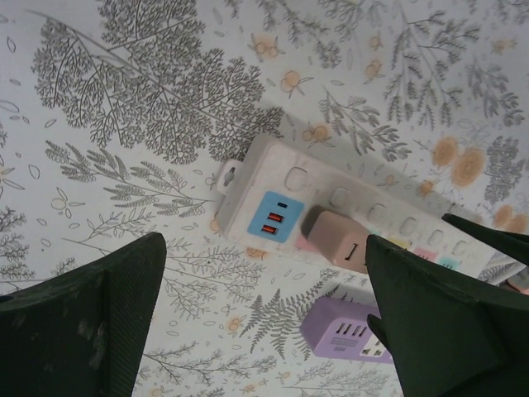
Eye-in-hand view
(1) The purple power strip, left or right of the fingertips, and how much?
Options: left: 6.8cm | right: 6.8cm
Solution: right: 6.8cm
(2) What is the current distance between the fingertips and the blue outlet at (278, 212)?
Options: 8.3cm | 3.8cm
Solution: 8.3cm
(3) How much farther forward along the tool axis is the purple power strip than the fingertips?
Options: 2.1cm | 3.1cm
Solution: 2.1cm
